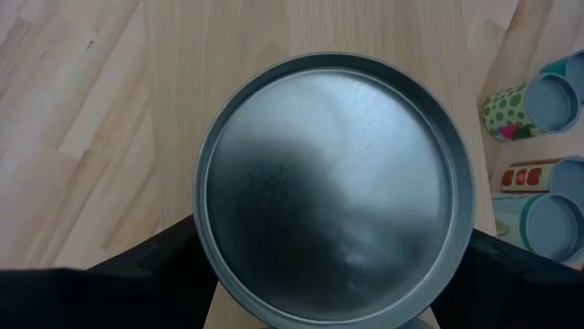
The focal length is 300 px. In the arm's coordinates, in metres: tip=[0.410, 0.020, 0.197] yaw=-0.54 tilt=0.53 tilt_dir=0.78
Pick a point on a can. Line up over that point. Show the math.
Can: pixel (333, 186)
Spot straight below the gripper: (321, 218)
Offset right in the image ≈ -0.004 m
Offset up in the image ≈ 0.008 m
Image right, in the arm's axes = (cos(yaw), sin(yaw)) = (cos(-0.54), sin(-0.54)) = (0.858, -0.514)
Image up, in the arm's axes = (-sin(yaw), cos(yaw)) = (0.514, 0.858)
Move = offset right × image right + offset up × image up = -0.004 × (0.858, -0.514) + 0.008 × (0.514, 0.858) = (0.001, 0.009) m
Target = tip + move = (0.410, 0.020) + (0.001, 0.009) = (0.411, 0.029) m
Length of the move = √(0.001² + 0.009²) = 0.009 m
Lined up before the move (within 0.02 m)? 0.009 < 0.02, so yes
